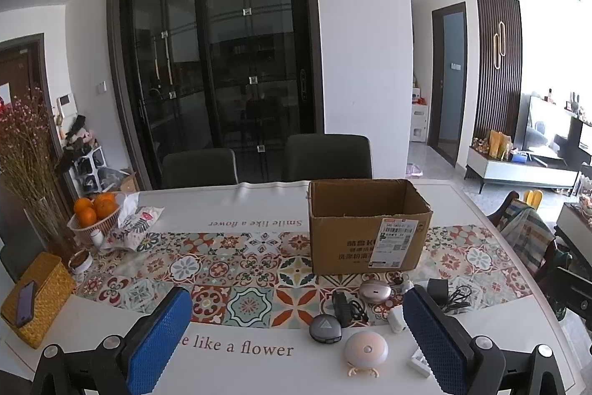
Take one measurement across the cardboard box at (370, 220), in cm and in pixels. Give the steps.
True span: about 20.7 cm
Edge pixels: (369, 179), (372, 272)
Span in pixels = sqrt((372 - 369)^2 + (272 - 179)^2) = 93 px
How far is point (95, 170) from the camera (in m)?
1.64
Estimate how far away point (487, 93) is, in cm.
196.1
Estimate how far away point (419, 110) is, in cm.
335.8
